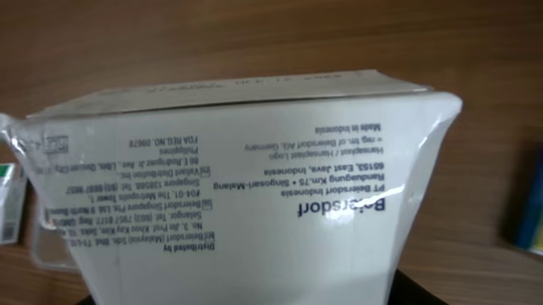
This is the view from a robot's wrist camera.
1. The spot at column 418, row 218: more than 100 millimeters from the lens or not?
yep
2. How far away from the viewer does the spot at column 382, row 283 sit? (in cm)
It's roughly 6.2 centimeters from the lens.
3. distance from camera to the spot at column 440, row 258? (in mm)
Roughly 279 millimeters.
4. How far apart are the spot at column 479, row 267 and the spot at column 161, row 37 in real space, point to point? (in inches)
About 19.8 inches, straight-line.
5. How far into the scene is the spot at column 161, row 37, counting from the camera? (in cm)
Approximately 42.8 centimeters.
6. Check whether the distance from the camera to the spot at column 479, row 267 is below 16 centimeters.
nope
